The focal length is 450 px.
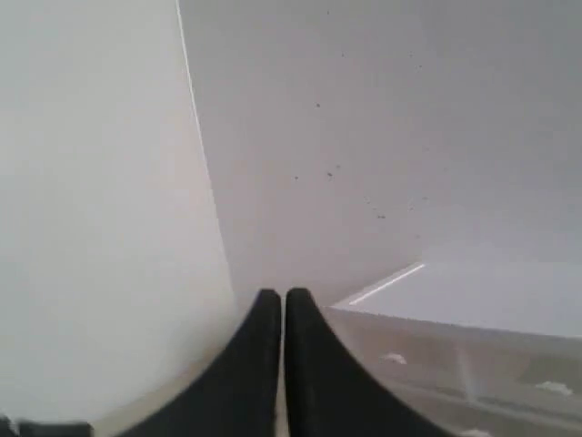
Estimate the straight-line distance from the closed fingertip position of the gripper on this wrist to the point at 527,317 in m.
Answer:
0.449

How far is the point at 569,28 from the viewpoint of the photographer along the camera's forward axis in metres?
0.557

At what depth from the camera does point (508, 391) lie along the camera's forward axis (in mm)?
474

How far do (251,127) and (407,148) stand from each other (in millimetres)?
369

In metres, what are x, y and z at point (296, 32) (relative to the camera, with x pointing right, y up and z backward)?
(0.012, 0.312, -0.840)

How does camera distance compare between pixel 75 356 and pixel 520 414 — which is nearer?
pixel 520 414

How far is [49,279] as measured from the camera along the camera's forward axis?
0.791 metres

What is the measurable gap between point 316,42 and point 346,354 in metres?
0.794

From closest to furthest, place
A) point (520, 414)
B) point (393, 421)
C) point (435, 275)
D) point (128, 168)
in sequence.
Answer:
1. point (393, 421)
2. point (520, 414)
3. point (435, 275)
4. point (128, 168)

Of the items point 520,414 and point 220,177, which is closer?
point 520,414

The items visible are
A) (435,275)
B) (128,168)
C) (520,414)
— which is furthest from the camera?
(128,168)

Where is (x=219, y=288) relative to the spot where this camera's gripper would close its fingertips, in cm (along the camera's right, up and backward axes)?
(-17.2, -18.6, -98.3)

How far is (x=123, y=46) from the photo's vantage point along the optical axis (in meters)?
0.933

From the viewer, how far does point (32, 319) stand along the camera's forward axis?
0.761 m

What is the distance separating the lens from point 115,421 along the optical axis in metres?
0.867

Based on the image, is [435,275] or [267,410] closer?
[267,410]

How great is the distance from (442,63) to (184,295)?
721mm

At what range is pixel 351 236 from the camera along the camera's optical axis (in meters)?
0.833

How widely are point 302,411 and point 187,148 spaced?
3.395 ft

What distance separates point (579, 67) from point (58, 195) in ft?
2.722

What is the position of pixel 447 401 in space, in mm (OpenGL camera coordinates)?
(182, -231, -520)

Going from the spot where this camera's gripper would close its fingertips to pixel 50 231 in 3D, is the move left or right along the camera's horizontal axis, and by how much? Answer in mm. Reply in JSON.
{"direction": "left", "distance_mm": 422}

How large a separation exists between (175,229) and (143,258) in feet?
0.324

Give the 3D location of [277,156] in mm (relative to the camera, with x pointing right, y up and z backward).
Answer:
(-25, 90, -924)

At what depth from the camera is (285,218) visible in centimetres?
94.0

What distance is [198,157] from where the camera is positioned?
1.084m

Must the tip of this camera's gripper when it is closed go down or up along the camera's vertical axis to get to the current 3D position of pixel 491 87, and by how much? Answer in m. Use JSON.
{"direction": "up", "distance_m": 0.188}
